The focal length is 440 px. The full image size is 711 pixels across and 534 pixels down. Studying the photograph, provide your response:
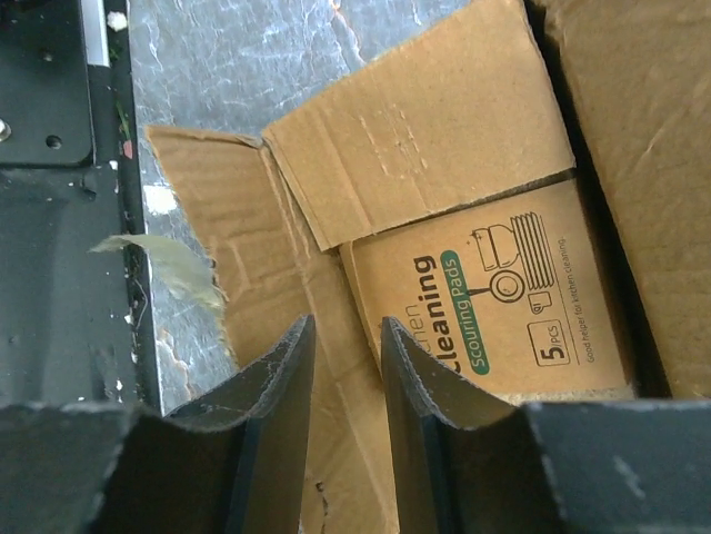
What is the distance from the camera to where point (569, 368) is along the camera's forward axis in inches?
5.86

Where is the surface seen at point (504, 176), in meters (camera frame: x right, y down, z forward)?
(0.048, -0.029, 0.136)

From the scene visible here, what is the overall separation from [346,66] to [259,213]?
164 millimetres

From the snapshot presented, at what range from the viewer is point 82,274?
202 millimetres

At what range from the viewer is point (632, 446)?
32mm

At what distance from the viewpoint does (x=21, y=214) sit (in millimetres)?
192

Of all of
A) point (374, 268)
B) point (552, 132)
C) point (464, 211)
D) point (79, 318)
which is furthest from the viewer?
point (79, 318)

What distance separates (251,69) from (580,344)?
8.70 inches

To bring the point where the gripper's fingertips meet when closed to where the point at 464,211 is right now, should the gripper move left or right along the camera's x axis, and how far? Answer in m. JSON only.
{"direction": "right", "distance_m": 0.040}

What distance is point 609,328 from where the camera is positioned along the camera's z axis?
13.9 centimetres

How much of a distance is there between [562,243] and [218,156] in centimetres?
11.9

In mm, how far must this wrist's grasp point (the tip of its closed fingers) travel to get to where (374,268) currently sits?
33

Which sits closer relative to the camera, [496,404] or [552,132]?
[496,404]

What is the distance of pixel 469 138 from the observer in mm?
137

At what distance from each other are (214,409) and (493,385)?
0.388 feet

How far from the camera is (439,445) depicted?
0.186 ft

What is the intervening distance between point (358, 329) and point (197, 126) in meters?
0.142

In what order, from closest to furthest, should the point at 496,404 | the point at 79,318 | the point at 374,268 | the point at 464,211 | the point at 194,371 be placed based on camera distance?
1. the point at 496,404
2. the point at 464,211
3. the point at 374,268
4. the point at 79,318
5. the point at 194,371

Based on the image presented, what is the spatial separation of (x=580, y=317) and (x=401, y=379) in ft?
0.265

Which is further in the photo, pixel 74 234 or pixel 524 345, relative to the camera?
pixel 74 234

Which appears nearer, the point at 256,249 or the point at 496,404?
the point at 496,404

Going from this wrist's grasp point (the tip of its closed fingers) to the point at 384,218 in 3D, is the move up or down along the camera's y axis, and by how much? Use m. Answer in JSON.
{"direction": "up", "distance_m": 0.039}

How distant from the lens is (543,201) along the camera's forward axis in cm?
13.7

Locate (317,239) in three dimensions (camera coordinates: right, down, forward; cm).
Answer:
(-1.5, -1.1, 17.6)

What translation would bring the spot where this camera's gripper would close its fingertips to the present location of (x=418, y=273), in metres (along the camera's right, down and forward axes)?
(0.026, -0.019, 0.016)

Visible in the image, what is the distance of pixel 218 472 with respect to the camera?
51 mm

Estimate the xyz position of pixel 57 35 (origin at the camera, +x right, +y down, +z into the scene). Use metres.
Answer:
(-0.138, -0.108, 0.200)
